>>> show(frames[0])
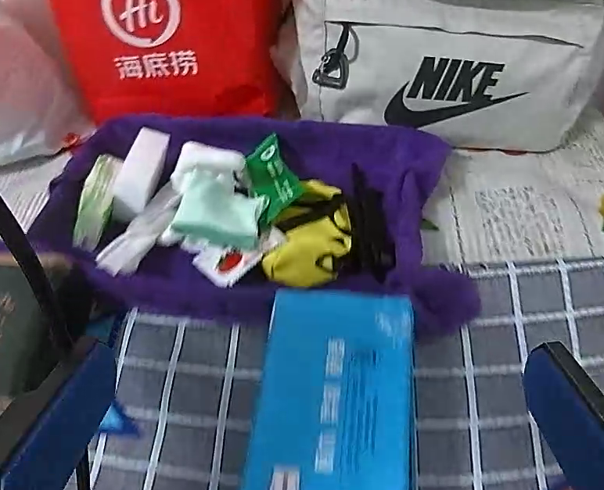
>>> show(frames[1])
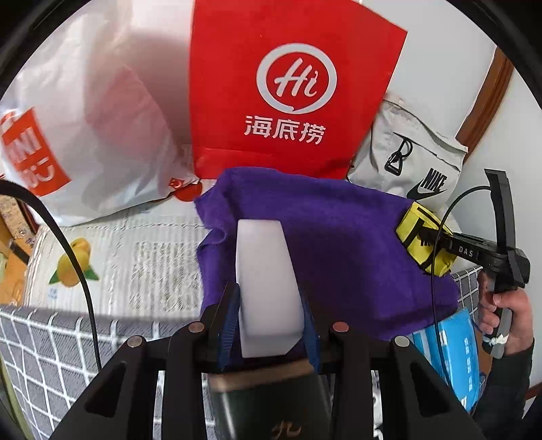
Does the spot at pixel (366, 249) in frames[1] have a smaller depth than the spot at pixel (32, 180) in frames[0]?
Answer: yes
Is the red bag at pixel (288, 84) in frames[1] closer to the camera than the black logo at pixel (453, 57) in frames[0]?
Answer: yes
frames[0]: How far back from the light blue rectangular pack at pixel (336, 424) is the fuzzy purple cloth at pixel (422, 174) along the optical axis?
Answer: 6.2in
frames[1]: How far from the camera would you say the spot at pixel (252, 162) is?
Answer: 10.2in
